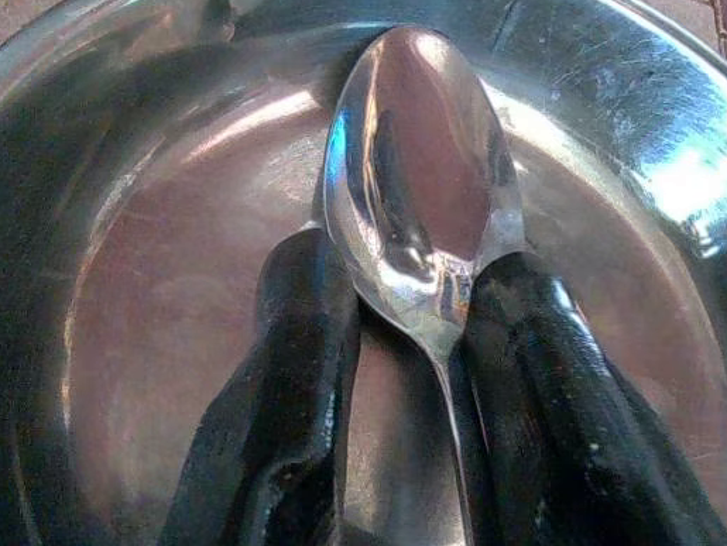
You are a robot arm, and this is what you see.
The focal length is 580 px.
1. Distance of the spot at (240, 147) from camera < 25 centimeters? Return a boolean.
True
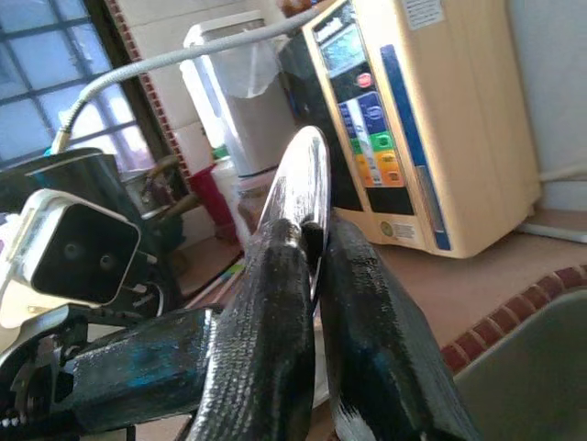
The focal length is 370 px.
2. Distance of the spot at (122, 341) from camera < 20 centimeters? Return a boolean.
True
